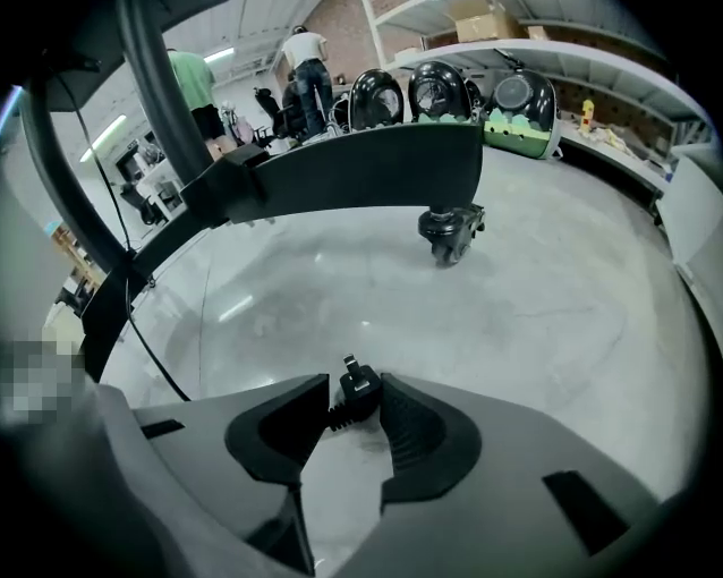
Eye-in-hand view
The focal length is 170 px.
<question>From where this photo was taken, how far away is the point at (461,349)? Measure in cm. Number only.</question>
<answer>10.6</answer>
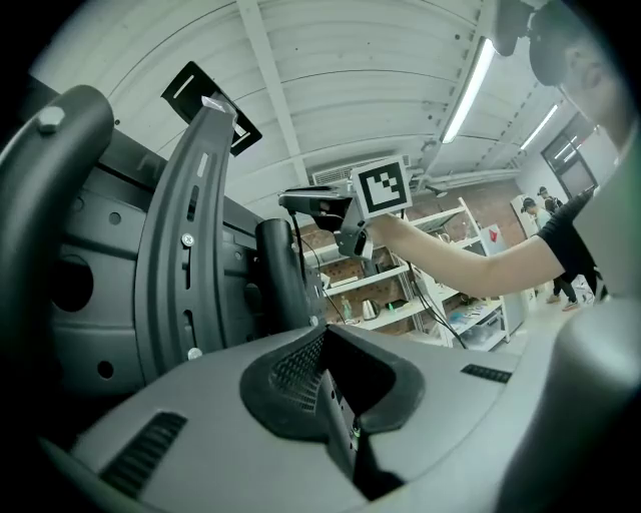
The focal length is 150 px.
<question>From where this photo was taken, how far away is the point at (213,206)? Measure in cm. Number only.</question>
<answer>14.1</answer>
